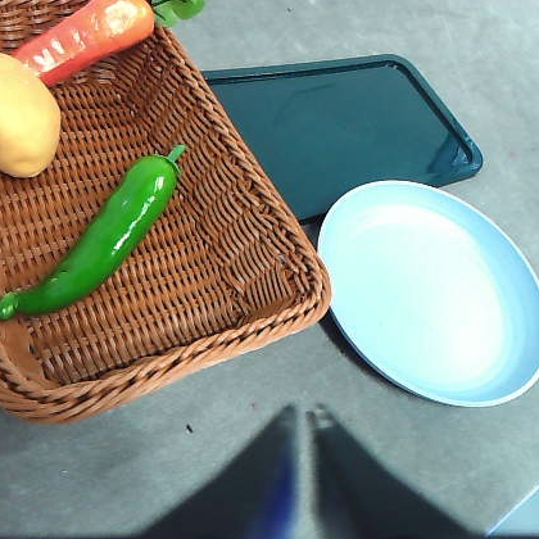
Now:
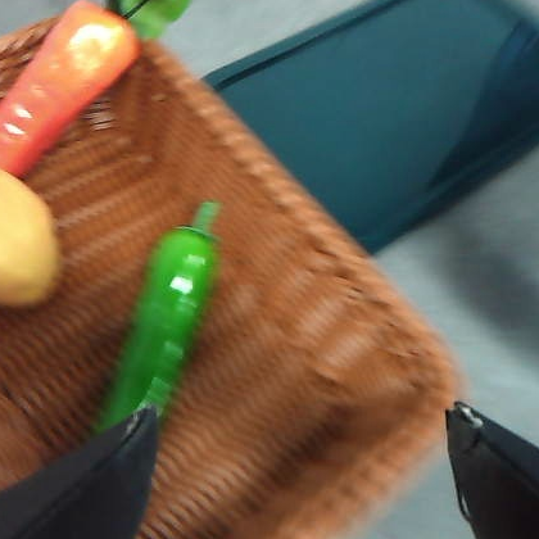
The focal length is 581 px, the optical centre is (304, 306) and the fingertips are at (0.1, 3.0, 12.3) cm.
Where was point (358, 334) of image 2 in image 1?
[265, 254]
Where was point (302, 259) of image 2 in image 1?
[237, 198]
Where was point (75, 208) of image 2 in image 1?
[71, 128]
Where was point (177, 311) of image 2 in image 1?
[139, 207]
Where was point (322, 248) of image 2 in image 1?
[254, 190]
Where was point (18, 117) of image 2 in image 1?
[52, 47]
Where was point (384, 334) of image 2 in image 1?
[284, 255]
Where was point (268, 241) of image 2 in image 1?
[215, 182]
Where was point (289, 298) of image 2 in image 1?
[220, 225]
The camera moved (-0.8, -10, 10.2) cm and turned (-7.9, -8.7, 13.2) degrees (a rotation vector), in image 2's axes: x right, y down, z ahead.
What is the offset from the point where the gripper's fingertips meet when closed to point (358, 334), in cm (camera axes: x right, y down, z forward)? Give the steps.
In image 1: (265, 254)
Lens distortion: small
With the camera's turn undone = (265, 254) rotated by (7.9, 8.7, -13.2) degrees = (332, 173)
Shift in y = 173 − 334 = -161 px
Pixels from centre = 173 − 306 = -133 px
Depth = (focal length × move down − pixels from centre × move ahead) / shift = (581 × (-10) − (-133) × 10.2) / (-161) = (-5810 − (-1356.6)) / (-161) = -4453.4 / (-161) = 27.7 cm
Right of the camera = (x − centre x) × depth / focal length = (358 − 304) × 27.7 / 581 = 2.6 cm
Down from the camera = (y − centre y) × depth / focal length = (334 − 306) × 27.7 / 581 = 1.3 cm
Offset = (right, down, depth) − fingertips = (2.6, 1.3, 27.7) − (0.1, 3.0, 12.3) = (2.5, -1.7, 15.4) cm
Between the fingers? no
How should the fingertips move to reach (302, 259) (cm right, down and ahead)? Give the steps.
In image 1: (237, 198)
Lens distortion: small
With the camera's turn undone = (237, 198) rotated by (7.9, 8.7, -13.2) degrees = (291, 123)
Shift in y = 123 − 259 = -136 px
Pixels from centre = 123 − 306 = -183 px
Depth = (focal length × move down − pixels from centre × move ahead) / shift = (581 × (-10) − (-183) × 10.2) / (-136) = (-5810 − (-1866.6)) / (-136) = -3943.4 / (-136) = 29.0 cm
Right of the camera = (x − centre x) × depth / focal length = (302 − 304) × 29.0 / 581 = -0.1 cm
Down from the camera = (y − centre y) × depth / focal length = (259 − 306) × 29.0 / 581 = -2.3 cm
Offset = (right, down, depth) − fingertips = (-0.1, -2.3, 29.0) − (0.1, 3.0, 12.3) = (-0.2, -5.3, 16.7) cm
Between the fingers? no
